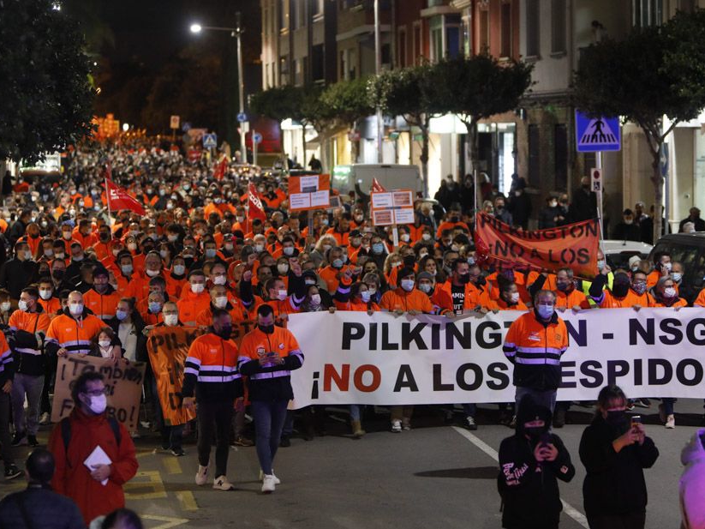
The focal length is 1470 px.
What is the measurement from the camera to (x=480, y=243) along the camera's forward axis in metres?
17.1

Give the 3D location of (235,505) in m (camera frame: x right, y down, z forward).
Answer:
(-0.92, 1.91, 11.65)

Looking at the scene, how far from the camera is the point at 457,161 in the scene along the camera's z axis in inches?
2104

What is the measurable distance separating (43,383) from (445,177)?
41.2m

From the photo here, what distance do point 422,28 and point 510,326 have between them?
4265 cm

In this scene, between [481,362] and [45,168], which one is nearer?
[481,362]

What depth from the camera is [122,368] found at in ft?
42.0

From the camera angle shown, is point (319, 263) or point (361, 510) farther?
point (319, 263)

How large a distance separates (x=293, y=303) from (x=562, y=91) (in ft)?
88.5

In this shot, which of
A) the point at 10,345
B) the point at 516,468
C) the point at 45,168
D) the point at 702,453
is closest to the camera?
the point at 702,453

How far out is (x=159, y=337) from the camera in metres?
14.2

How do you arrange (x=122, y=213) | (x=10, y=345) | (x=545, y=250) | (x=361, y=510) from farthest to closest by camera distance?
(x=122, y=213)
(x=545, y=250)
(x=10, y=345)
(x=361, y=510)

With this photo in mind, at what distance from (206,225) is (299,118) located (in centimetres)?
4527

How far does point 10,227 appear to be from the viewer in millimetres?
28415

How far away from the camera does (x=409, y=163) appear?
60093 millimetres

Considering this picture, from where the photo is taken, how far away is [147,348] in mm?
14294

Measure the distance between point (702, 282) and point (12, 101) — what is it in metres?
9.32

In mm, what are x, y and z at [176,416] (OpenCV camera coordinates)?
(-1666, 1432, 13882)

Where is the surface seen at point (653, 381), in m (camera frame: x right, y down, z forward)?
(3.05, 1.18, 14.84)

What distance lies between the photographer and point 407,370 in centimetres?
1490

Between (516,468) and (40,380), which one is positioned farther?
(40,380)

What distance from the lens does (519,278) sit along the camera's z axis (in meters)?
17.5

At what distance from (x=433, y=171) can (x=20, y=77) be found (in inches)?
1836
